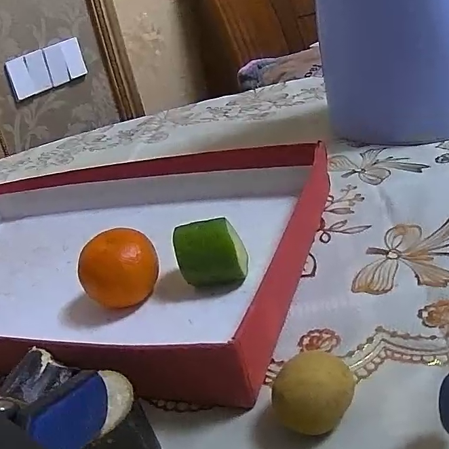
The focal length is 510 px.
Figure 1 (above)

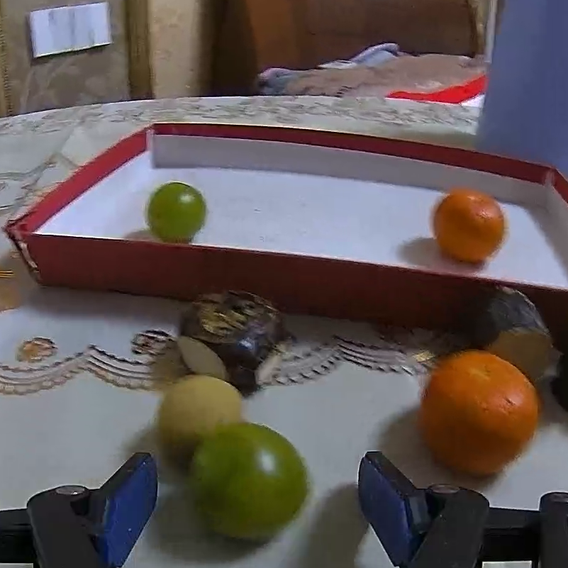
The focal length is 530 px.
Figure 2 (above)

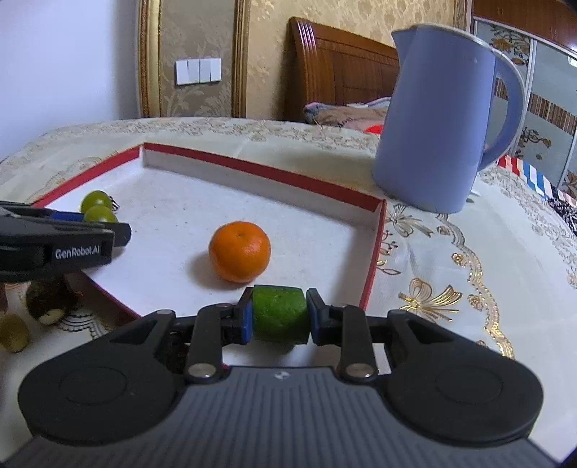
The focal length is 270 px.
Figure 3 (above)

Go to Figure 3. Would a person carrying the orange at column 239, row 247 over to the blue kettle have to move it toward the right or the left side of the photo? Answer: Right
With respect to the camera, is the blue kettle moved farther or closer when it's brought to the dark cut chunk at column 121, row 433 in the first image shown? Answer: Closer
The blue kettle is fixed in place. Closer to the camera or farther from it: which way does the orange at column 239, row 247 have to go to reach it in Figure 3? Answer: Farther
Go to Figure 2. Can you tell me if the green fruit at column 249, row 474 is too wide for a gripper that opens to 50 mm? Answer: No
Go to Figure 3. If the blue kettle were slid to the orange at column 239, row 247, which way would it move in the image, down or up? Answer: Down
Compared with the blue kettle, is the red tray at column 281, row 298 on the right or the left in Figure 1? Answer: Left
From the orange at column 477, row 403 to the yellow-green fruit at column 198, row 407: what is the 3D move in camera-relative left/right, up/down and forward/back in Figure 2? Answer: Left by 88 mm; down by 1 mm; forward by 8 mm
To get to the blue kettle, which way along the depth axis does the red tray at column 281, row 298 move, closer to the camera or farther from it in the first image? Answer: Farther
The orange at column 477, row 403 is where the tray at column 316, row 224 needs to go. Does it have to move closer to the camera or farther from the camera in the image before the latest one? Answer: Closer
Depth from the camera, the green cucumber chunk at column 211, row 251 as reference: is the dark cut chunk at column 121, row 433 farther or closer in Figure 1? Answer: Closer
